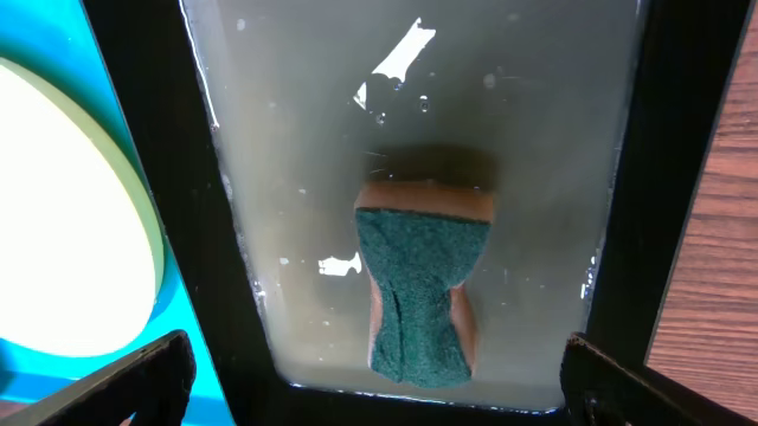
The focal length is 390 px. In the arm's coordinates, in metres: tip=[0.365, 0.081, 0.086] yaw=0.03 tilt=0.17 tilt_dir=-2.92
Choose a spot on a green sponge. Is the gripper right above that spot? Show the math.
Green sponge: at (422, 247)
Where the gripper would land: (403, 230)
Gap right in the image ≈ 0.008 m
Gap up in the image ≈ -0.006 m
Image right, in the arm's axes = (cos(yaw), sin(yaw)) = (cos(0.03), sin(0.03)) = (1.000, 0.030)
Image up, in the arm's axes = (-sin(yaw), cos(yaw)) = (-0.030, 1.000)
Move = gap right × image right + gap up × image up = 0.008 × (1.000, 0.030) + (-0.006) × (-0.030, 1.000) = (0.008, -0.006) m
Target = tip + move = (0.365, 0.081) + (0.008, -0.006) = (0.373, 0.075) m
Length of the move = √(0.008² + (-0.006)²) = 0.010 m
Lined up (within 0.02 m)? 0.010 < 0.02, so yes
